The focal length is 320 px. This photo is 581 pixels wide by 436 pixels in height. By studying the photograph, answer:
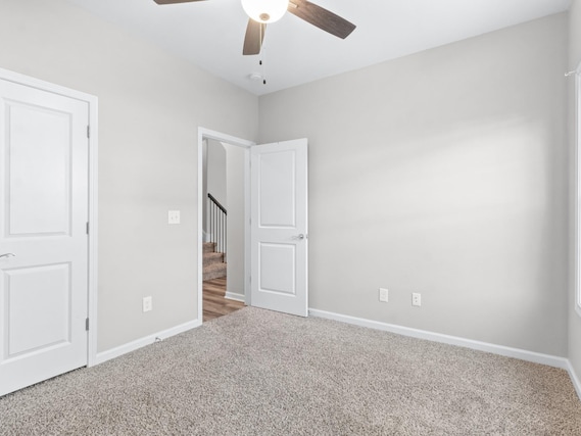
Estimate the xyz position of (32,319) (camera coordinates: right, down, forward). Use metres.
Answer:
(-1.75, 0.68, 2.17)

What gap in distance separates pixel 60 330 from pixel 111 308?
371 mm

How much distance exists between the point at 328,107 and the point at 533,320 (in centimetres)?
274

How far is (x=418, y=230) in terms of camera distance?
308 cm

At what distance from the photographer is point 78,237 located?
2387 mm

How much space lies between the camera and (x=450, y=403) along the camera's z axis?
2.01 m

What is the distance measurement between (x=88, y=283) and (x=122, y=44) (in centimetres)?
195

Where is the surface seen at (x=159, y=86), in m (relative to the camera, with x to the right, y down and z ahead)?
(-1.20, -1.21, 2.96)

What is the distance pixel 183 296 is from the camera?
10.5 feet

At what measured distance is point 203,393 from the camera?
2099mm

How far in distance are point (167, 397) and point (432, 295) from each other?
2.35m

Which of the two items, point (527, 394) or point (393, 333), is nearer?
point (527, 394)

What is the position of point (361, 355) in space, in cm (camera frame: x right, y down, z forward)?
(59, 114, 268)

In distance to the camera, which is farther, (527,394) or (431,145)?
(431,145)

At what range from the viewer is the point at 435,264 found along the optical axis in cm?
300

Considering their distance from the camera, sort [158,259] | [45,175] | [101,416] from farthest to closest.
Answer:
[158,259], [45,175], [101,416]

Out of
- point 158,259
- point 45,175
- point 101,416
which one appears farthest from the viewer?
point 158,259

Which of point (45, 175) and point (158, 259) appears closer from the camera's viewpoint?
point (45, 175)

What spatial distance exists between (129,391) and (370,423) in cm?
154

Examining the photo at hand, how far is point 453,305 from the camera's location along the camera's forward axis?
292 cm

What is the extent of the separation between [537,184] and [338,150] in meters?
1.78

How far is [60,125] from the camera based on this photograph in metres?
2.29

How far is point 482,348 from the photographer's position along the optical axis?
110 inches
